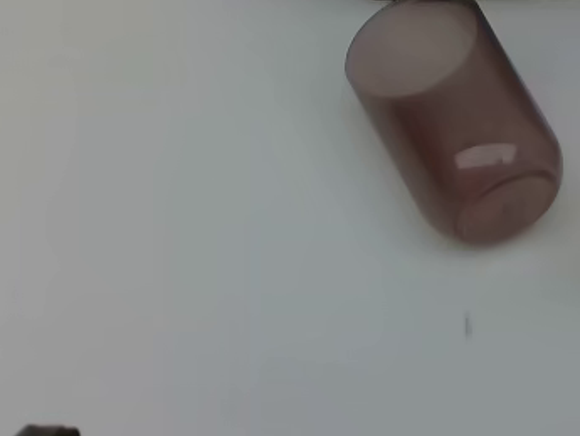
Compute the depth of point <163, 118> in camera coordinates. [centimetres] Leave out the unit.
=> 48.9
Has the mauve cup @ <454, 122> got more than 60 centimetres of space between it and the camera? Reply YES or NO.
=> NO
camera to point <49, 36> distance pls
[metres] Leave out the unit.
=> 0.523
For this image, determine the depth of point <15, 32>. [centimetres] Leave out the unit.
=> 52.5
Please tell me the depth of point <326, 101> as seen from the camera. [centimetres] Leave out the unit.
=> 49.0
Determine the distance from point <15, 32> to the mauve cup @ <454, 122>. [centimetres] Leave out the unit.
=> 24.2
